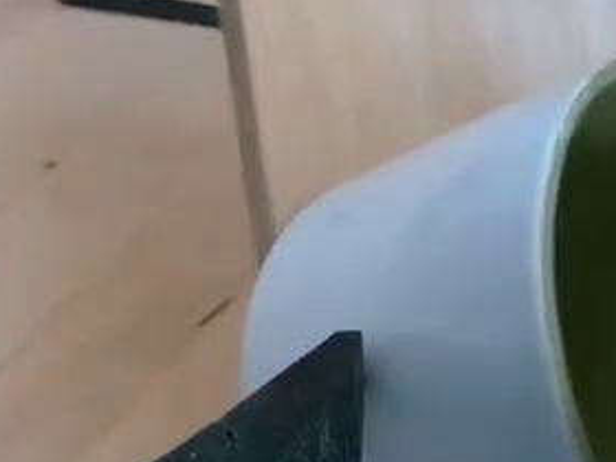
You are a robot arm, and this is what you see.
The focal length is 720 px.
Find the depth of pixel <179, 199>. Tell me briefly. The distance between the lens and pixel <179, 199> is 32 cm.
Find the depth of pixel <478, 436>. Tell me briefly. The distance between the lens and pixel <478, 436> is 10 cm.
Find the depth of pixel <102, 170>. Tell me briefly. The distance between the lens and pixel <102, 170> is 31 cm.
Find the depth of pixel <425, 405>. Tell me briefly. The distance between the lens and pixel <425, 405> is 10 cm.
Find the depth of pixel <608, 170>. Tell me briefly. The distance between the lens and pixel <608, 170> is 15 cm.
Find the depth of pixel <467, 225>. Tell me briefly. The distance between the lens and pixel <467, 225> is 10 cm.
